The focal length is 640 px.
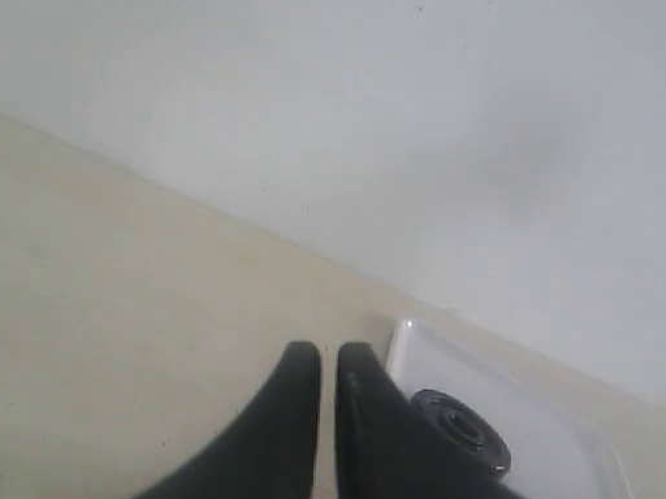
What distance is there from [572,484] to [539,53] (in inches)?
16.01

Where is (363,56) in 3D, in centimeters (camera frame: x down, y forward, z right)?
(-19.2, 63.4, 3.0)

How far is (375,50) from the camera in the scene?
632 mm

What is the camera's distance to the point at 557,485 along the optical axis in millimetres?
557

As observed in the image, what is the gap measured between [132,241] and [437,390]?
31.7 cm

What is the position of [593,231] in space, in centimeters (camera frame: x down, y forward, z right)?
(-2.0, 73.4, 29.9)

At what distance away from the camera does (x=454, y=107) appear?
2.168 feet

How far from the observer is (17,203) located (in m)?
0.559

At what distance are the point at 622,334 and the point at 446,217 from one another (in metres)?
0.284

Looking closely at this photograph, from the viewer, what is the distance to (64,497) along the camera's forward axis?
342 millimetres

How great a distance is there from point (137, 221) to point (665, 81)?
546mm

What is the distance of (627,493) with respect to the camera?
23.14 inches

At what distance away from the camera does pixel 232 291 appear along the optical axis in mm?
592

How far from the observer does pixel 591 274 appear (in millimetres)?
763

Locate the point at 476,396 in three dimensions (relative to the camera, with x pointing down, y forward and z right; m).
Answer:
(0.145, 0.633, 0.142)

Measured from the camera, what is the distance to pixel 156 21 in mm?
607

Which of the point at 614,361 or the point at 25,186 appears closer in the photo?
the point at 25,186

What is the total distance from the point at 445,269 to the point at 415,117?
193mm

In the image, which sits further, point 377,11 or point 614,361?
point 614,361

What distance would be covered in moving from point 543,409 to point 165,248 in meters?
0.416
